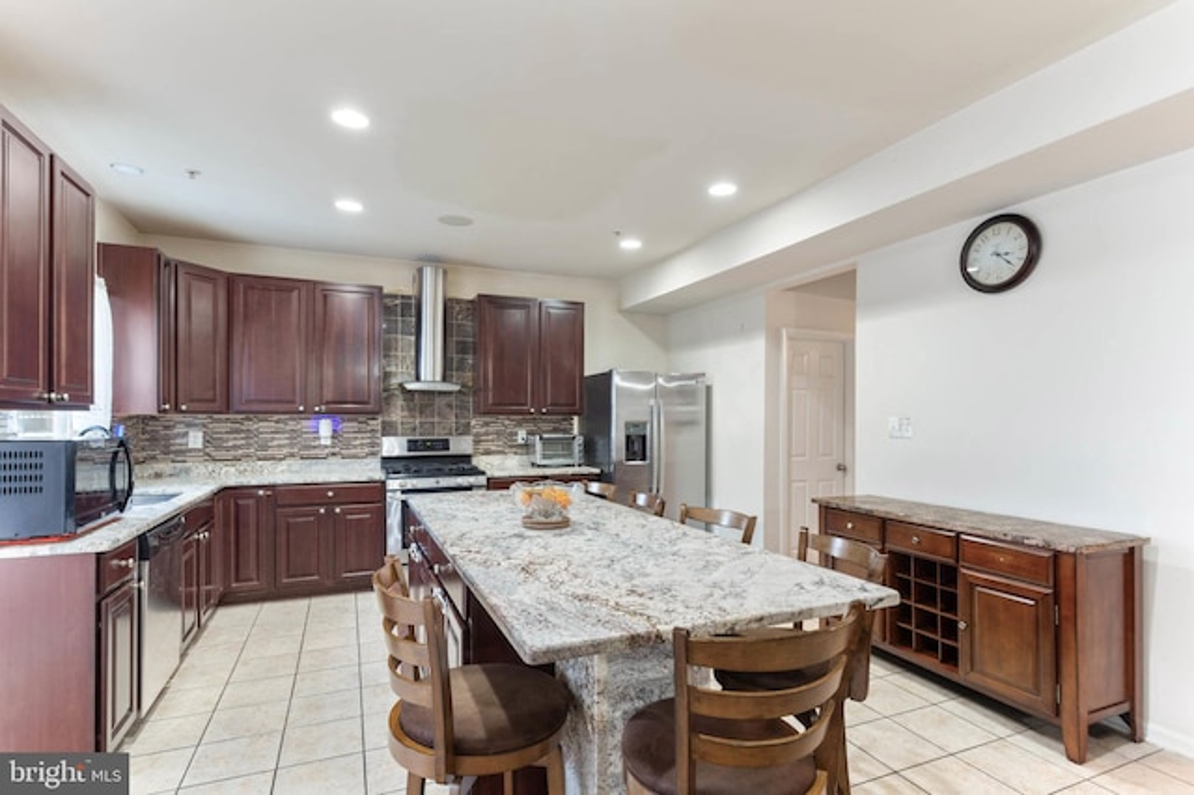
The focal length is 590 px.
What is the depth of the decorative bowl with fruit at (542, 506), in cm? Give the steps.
Opposite edges: (515, 500), (573, 500)
Actual size ≈ 24.5 cm
Size in the image = 573 - 515 = 58 px
Distance from the camera = focal length * actual size / size in the image = 590 * 24.5 / 58 = 249.2 cm
